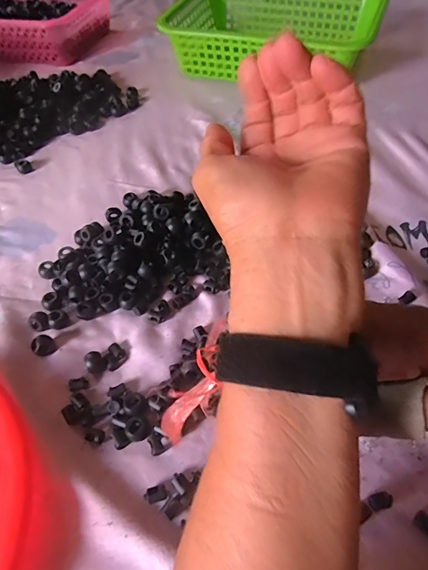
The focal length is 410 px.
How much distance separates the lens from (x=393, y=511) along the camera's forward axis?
0.886ft

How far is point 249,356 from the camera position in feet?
0.55

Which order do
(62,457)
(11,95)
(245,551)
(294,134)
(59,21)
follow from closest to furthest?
(245,551) → (294,134) → (62,457) → (11,95) → (59,21)

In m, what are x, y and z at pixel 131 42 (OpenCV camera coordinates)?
(-0.142, -0.418, 0.710)

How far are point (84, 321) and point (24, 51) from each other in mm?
534

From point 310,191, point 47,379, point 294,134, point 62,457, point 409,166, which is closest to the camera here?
point 310,191

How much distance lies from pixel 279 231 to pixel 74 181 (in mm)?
383

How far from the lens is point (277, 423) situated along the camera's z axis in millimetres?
162

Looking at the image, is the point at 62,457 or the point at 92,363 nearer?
the point at 62,457

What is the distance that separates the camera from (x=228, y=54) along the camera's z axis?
56.9cm

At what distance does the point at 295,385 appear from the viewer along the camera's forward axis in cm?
16.0

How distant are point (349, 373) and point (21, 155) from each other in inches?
19.85

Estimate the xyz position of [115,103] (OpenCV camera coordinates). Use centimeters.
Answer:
(-13.9, -25.4, 57.5)

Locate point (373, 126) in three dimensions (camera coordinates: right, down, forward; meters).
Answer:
(0.198, -0.197, 0.513)

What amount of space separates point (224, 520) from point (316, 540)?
35 mm

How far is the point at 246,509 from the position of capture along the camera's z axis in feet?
0.51

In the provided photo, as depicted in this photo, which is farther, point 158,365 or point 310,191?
point 158,365

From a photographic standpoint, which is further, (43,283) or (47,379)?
(43,283)

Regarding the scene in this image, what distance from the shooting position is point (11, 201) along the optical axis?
47.2 cm

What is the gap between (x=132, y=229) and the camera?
0.40 meters

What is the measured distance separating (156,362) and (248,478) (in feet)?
0.62

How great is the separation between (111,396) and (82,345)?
5.8cm

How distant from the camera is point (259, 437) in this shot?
0.530 feet
